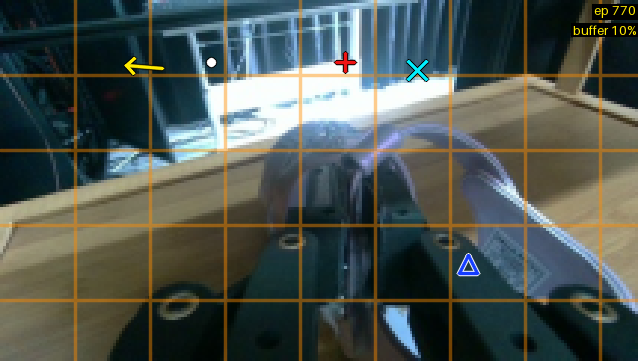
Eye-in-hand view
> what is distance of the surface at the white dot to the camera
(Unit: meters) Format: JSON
{"value_m": 1.84}
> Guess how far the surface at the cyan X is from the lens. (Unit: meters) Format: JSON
{"value_m": 2.13}
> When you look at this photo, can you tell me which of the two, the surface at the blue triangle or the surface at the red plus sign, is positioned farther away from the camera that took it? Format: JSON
{"value": "surface at the red plus sign"}
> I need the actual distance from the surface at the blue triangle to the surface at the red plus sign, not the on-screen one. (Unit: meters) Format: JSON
{"value_m": 1.93}
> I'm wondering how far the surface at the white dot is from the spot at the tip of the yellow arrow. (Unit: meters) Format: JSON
{"value_m": 0.46}
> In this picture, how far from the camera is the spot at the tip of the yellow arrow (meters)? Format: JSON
{"value_m": 1.49}
